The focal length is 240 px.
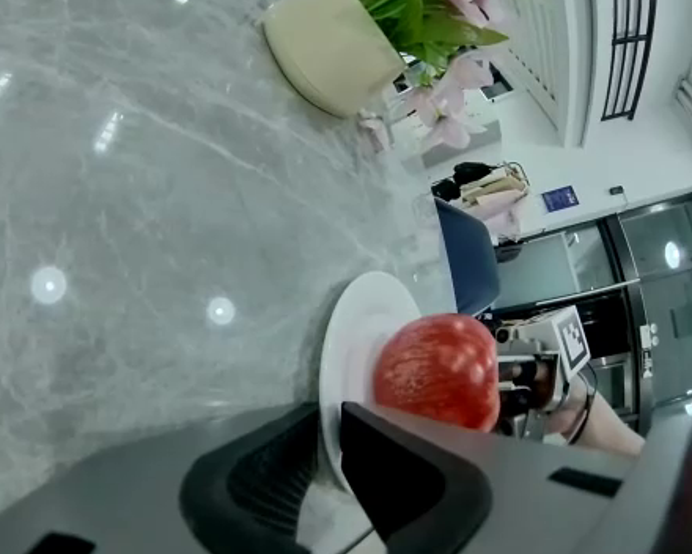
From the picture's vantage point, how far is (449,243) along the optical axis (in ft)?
2.468

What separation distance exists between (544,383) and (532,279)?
144.81 inches

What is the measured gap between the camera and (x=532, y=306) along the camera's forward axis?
2808mm

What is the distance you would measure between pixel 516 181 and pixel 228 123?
3.499 meters

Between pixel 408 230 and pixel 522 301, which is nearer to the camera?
pixel 408 230

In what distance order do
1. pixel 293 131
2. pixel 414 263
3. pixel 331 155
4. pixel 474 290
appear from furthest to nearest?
pixel 474 290
pixel 414 263
pixel 331 155
pixel 293 131

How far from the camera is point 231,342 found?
0.278 feet

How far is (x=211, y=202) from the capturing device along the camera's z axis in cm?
9.1

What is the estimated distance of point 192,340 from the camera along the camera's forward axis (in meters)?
0.073

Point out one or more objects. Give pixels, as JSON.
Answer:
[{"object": "apple", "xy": [434, 372]}]

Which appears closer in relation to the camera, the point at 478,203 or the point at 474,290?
the point at 474,290

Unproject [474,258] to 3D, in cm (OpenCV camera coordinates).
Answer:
(41.3, -6.1, 72.3)

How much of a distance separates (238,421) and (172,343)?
0.039 metres

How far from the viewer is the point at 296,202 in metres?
0.135

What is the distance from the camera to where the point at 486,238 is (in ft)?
2.417

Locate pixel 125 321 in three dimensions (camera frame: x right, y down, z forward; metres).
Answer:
(-0.068, 0.013, 0.056)

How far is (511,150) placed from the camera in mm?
3063

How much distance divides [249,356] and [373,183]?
21.0 cm
